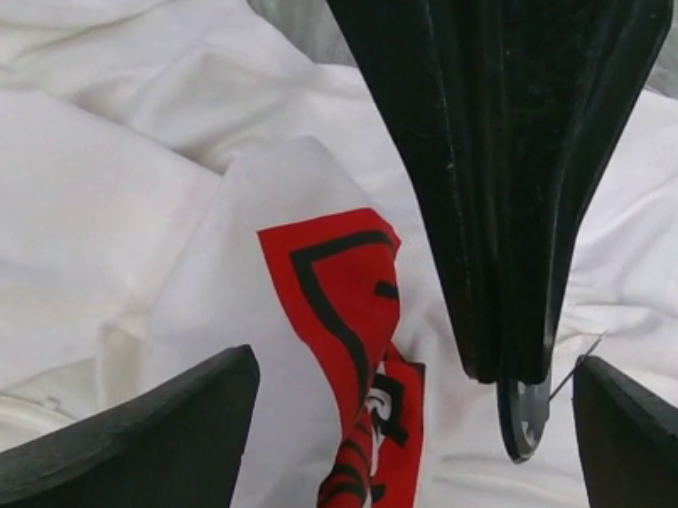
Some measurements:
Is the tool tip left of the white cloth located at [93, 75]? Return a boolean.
False
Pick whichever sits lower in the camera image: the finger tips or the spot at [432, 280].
The finger tips.
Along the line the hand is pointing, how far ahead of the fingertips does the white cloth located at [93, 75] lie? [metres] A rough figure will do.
About 0.20m.
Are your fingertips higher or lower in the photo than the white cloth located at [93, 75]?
Lower.
